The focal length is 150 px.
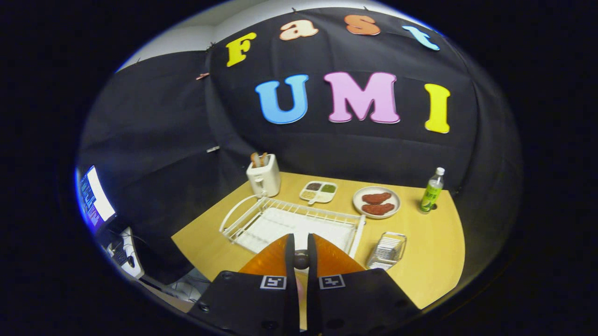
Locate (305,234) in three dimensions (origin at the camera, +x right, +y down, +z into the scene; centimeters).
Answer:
(0.9, 22.6, 46.7)

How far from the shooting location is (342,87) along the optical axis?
0.616 meters

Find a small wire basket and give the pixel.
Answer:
[387, 250]

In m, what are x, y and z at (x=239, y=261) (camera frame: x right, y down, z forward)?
(-0.197, 0.315, 0.376)

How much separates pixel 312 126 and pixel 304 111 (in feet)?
0.343

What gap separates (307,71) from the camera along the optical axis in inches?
24.35

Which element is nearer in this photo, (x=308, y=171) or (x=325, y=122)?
(x=325, y=122)

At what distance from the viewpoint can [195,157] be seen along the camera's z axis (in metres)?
0.878

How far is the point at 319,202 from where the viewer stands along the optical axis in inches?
25.14

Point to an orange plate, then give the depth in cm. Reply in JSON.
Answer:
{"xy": [266, 262], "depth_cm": 8.6}

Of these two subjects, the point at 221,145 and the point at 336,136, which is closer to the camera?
the point at 336,136

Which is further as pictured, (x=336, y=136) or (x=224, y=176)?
(x=224, y=176)

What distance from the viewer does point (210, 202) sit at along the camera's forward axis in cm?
100.2

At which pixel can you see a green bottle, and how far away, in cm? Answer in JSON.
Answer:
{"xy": [432, 190], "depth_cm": 38.6}

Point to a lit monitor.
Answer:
(96, 198)

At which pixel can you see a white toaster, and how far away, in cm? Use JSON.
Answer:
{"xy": [264, 178], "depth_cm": 65.4}

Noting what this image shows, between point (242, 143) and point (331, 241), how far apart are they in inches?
36.68

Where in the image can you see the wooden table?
(434, 266)

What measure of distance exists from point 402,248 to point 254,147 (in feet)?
3.403

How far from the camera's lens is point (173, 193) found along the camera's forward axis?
747mm

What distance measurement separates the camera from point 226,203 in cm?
69.2

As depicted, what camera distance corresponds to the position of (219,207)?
26.02 inches

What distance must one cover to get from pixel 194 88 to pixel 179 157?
592 mm
